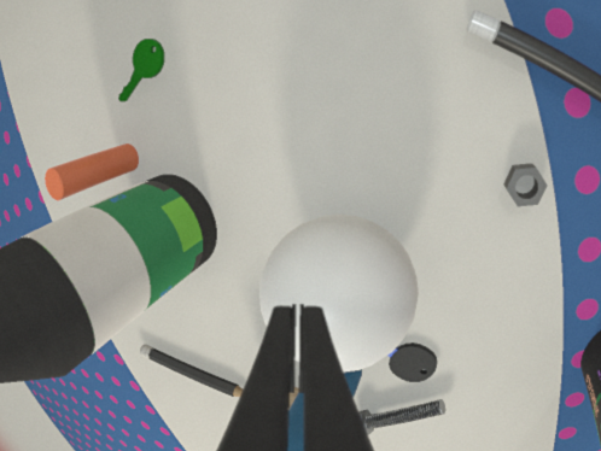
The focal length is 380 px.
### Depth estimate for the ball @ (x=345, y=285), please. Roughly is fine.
12 cm

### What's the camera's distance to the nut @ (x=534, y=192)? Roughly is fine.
14 cm

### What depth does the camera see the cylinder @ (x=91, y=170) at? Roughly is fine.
18 cm

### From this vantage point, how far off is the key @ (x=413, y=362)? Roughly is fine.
19 cm

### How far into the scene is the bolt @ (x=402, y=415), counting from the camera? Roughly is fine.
20 cm

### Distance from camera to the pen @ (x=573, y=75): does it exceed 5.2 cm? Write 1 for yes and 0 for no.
1

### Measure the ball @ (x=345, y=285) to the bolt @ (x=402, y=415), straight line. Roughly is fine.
13 cm

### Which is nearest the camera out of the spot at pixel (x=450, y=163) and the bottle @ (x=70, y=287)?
the bottle @ (x=70, y=287)

